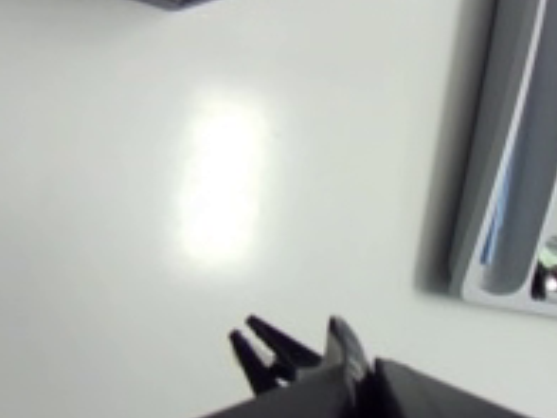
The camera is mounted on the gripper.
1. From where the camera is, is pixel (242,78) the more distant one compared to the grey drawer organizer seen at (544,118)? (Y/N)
N
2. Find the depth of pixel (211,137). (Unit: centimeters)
The camera is separated from pixel (211,137) by 34.8 cm.
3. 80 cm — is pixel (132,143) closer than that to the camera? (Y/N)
Y
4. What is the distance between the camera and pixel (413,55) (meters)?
The distance between the lens and pixel (413,55) is 0.434 m.
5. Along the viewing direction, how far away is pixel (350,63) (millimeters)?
In camera coordinates, pixel (350,63) has a depth of 401 mm.
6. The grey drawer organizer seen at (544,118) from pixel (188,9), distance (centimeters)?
The grey drawer organizer seen at (544,118) and pixel (188,9) sit about 32.2 cm from each other.
